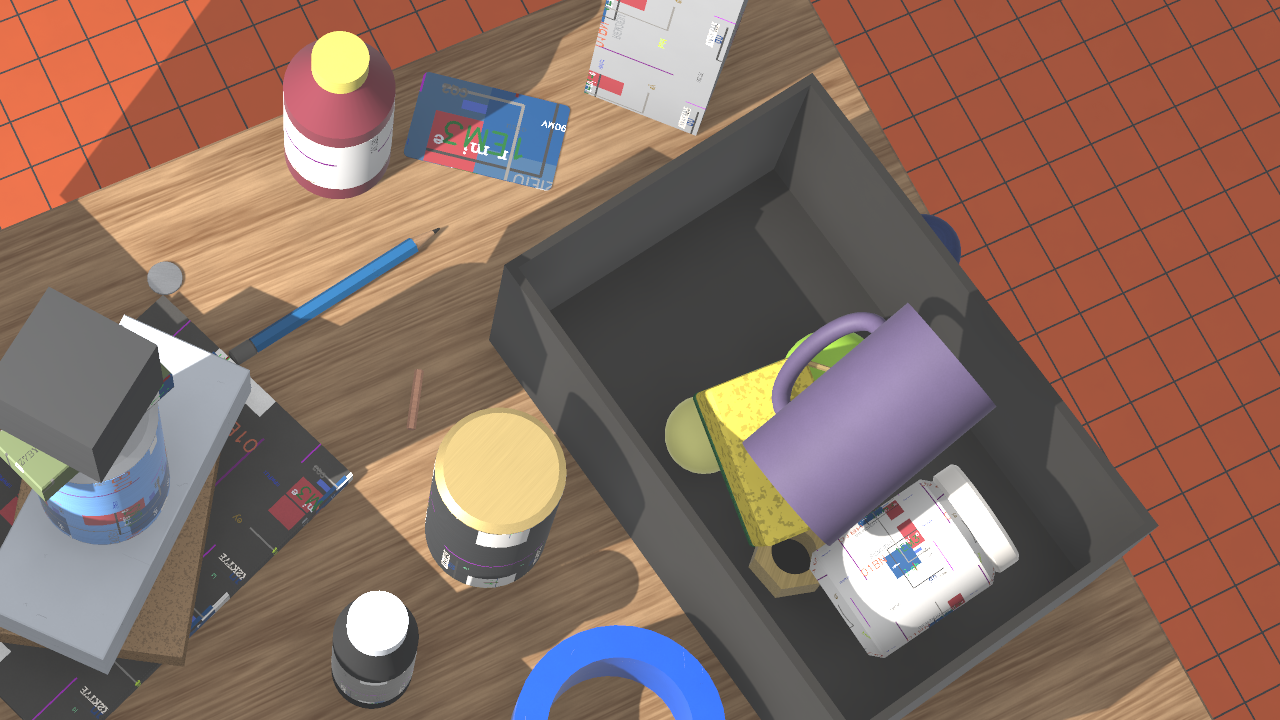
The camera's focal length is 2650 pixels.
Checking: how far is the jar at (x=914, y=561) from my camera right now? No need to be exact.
1.4 metres
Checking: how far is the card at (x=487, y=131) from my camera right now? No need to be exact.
1.5 metres
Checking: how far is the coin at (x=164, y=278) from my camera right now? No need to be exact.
1.5 metres
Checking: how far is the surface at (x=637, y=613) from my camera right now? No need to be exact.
1.4 metres
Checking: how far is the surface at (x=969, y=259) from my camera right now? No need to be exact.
2.5 metres
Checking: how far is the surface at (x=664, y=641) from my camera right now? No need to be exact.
1.4 metres
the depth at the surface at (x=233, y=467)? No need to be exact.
1.4 metres
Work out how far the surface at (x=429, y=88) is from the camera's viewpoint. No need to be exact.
1.5 metres
